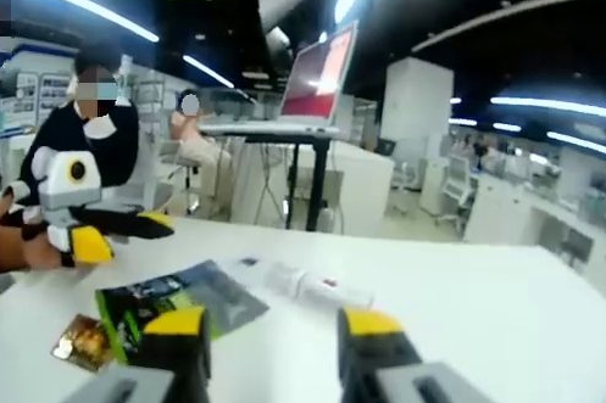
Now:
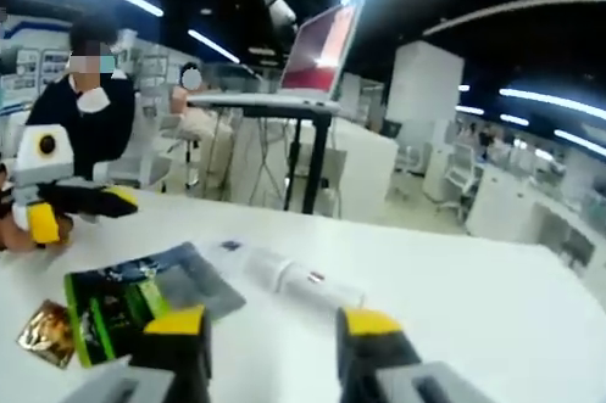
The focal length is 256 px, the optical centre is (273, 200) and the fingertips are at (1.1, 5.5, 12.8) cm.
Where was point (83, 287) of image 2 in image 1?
[115, 302]
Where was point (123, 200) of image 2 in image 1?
[158, 223]
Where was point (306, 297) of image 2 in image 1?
[321, 302]
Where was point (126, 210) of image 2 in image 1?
[162, 232]
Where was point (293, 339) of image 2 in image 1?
[309, 340]
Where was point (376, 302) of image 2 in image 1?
[381, 303]
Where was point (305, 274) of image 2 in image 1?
[319, 282]
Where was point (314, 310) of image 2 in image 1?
[329, 313]
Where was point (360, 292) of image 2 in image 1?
[369, 295]
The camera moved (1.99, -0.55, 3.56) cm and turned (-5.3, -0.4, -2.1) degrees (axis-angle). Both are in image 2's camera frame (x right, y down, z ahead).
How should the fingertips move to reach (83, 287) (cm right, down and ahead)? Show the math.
Same point in image 1: (115, 302)
Lens distortion: too large to triangulate
Depth by eye ≈ 19.0 cm
Right of the camera ≈ -18.7 cm
Down from the camera ≈ 8.7 cm
Offset = (right, down, depth) - fingertips = (-18.7, 8.7, 19.0) - (1.1, 5.5, 12.8) = (-19.8, 3.2, 6.2) cm
If I closed now, would that point be between the fingertips? no
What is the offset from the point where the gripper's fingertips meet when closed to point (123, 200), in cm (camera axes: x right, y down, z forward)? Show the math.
Same point in image 1: (158, 223)
Lens distortion: too large to triangulate
Depth by eye ≈ 20.2 cm
Right of the camera ≈ -13.4 cm
Down from the camera ≈ 0.0 cm
Offset = (right, down, depth) - fingertips = (-13.4, 0.0, 20.2) - (1.1, 5.5, 12.8) = (-14.5, -5.5, 7.4) cm
If I closed now, would that point be between the fingertips? no
